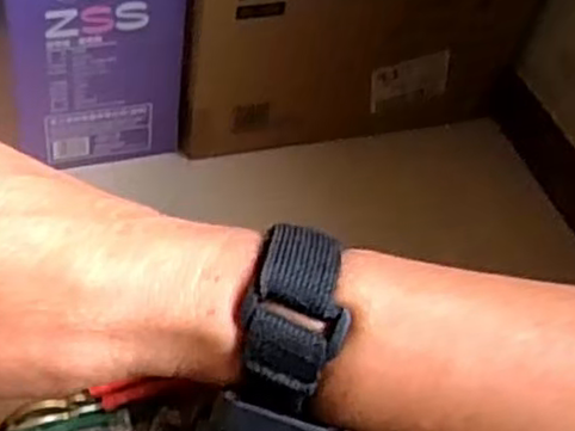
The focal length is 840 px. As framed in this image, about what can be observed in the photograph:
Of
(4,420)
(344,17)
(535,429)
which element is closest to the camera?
(535,429)

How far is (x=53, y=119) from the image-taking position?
89.6 centimetres

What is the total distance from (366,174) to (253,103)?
208 millimetres

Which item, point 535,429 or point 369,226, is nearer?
point 535,429

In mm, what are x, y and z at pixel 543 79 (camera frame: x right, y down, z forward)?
(299, -161, 1019)

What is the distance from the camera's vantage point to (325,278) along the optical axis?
0.225 meters

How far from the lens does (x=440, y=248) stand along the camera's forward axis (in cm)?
107.5

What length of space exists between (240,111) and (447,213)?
30.3 cm

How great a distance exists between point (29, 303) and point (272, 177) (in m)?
0.913

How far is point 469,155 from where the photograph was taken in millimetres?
1067

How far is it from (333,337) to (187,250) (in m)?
0.046

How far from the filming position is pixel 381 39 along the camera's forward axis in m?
0.943

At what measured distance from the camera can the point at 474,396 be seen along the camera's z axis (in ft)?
0.719

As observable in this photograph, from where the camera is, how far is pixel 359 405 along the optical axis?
222 mm

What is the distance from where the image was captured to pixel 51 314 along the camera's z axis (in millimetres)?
215

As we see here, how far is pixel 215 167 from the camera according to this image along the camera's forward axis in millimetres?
1130

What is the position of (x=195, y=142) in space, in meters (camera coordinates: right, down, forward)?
(-0.109, -0.085, 0.969)

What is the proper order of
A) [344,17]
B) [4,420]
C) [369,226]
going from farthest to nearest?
1. [369,226]
2. [344,17]
3. [4,420]

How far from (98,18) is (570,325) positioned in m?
0.682

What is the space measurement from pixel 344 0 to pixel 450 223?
33.6 cm

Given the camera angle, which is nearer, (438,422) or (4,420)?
(438,422)

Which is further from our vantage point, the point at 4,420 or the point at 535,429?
the point at 4,420

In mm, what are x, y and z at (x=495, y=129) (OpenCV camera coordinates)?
(253, -106, 1057)
